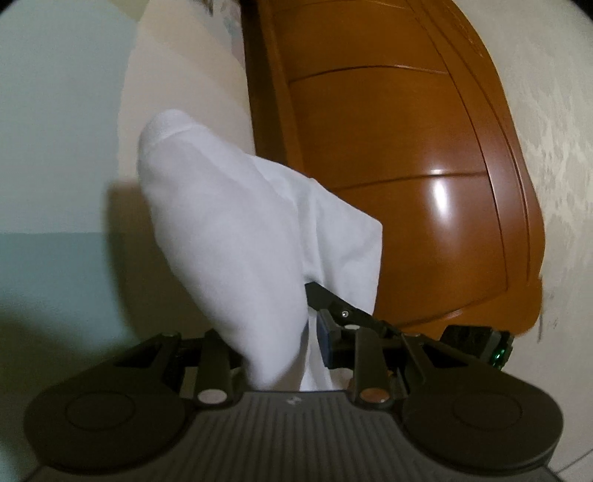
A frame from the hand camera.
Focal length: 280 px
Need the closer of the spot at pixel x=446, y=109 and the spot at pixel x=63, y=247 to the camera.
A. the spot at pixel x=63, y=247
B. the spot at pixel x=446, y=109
A
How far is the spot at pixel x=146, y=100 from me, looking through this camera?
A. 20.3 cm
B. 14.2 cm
A
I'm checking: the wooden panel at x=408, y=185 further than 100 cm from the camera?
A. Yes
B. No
B
